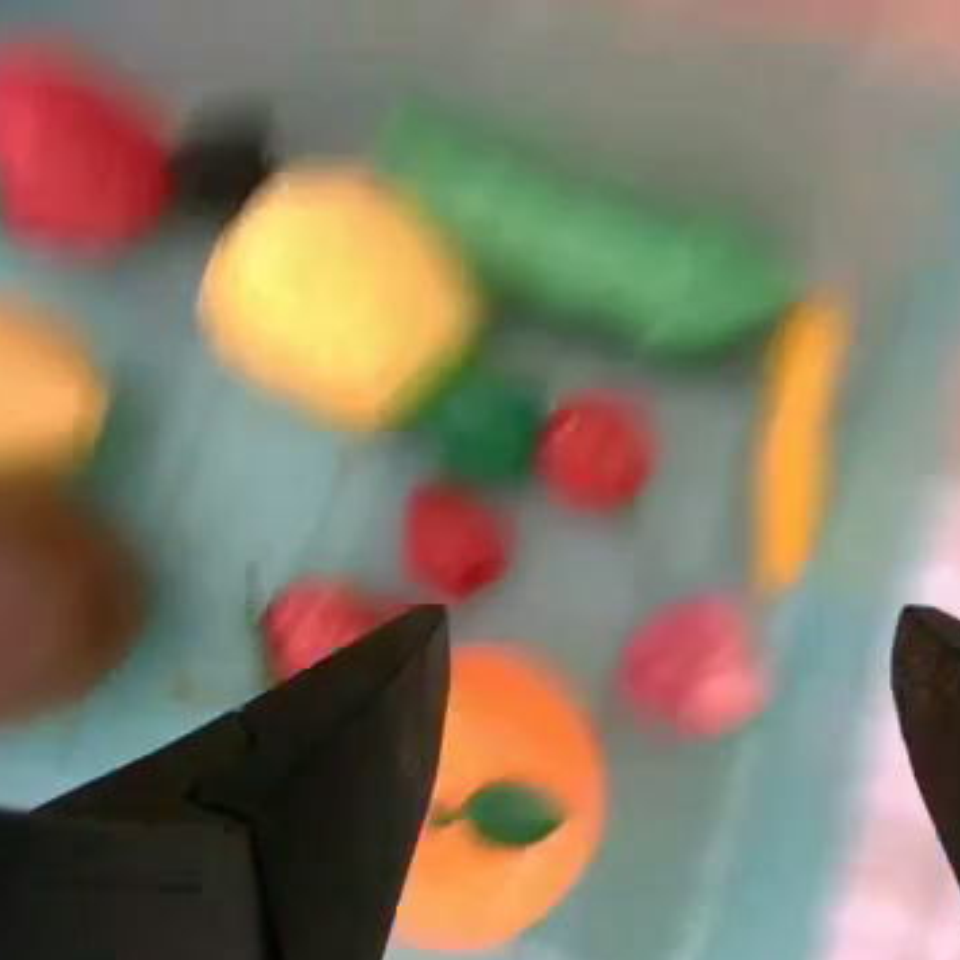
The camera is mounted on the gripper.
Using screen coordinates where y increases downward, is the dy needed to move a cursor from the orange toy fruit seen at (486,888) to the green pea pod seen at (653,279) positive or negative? negative
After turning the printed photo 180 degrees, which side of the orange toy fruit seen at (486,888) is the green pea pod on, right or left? left
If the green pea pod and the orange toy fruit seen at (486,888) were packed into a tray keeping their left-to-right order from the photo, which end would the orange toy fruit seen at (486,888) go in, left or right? left
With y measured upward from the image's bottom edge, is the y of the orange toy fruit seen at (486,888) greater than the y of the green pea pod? no
